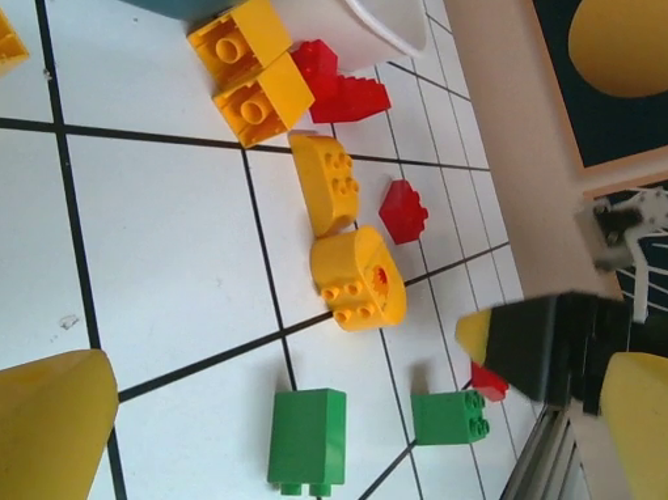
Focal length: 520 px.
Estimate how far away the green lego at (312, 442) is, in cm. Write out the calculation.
Physical size ≈ 3.4 cm
Edge pixels: (271, 441), (345, 443)
Size in the image = √((345 − 271)² + (443 − 441)²) = 74 px
Distance = focal length × physical size ÷ size in the image = 520 × 3.4 ÷ 74 = 23.9 cm
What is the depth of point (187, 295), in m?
0.220
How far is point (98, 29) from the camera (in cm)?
21.7
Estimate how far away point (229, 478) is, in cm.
21.2
